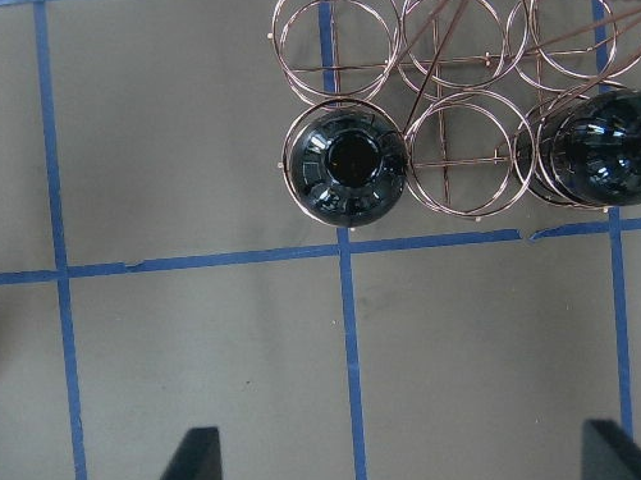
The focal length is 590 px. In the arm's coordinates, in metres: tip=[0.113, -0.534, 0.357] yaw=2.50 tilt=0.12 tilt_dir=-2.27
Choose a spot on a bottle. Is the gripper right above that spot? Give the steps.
Bottle: at (616, 147)
Where the gripper would land: (366, 295)
Gap right in the image ~ 0.141 m
Gap up in the image ~ 0.102 m
Image right, in the arm's axes = (cos(yaw), sin(yaw)) = (cos(2.50), sin(2.50)) = (-0.801, 0.598)
Image up, in the arm's axes = (-sin(yaw), cos(yaw)) = (-0.598, -0.801)
Move = gap right * image right + gap up * image up = 0.141 * (-0.801, 0.598) + 0.102 * (-0.598, -0.801) = (-0.174, 0.003) m
Goal = tip + move = (0.113, -0.534) + (-0.174, 0.003) = (-0.061, -0.531) m
Distance to move = sqrt((-0.174)**2 + 0.003**2) = 0.174 m
Lined up (within 0.02 m)? 0.174 >= 0.02, so no
